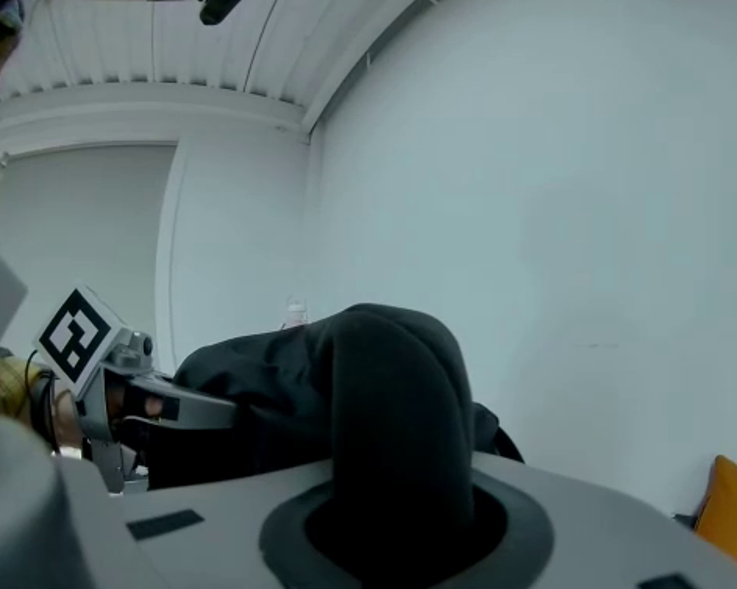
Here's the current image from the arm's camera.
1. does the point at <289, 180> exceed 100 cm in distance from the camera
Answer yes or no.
yes
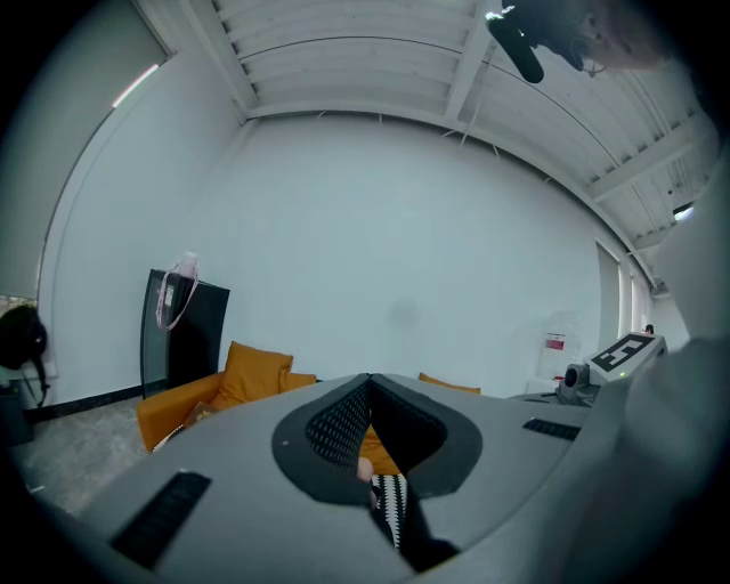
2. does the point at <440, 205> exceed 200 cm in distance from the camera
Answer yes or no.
no
